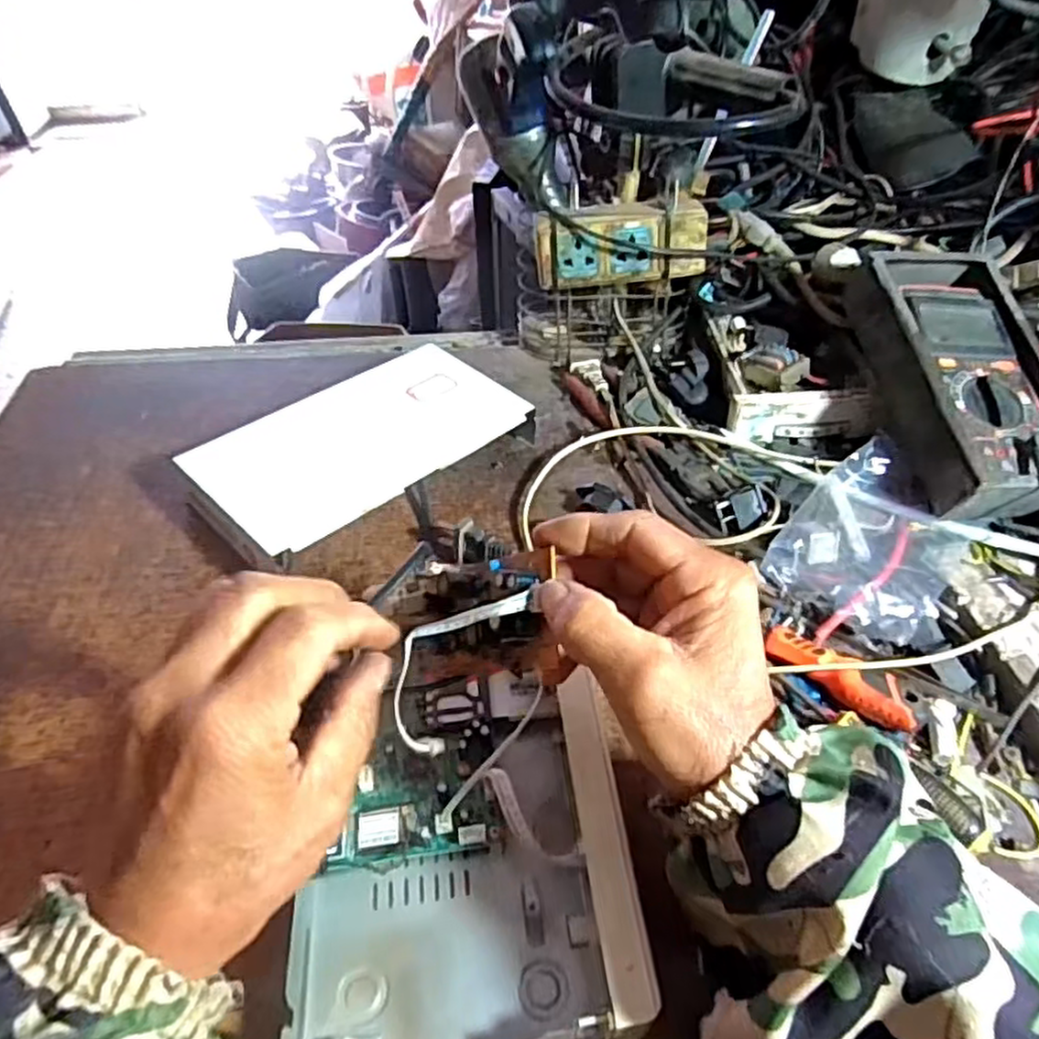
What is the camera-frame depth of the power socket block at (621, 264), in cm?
58.4
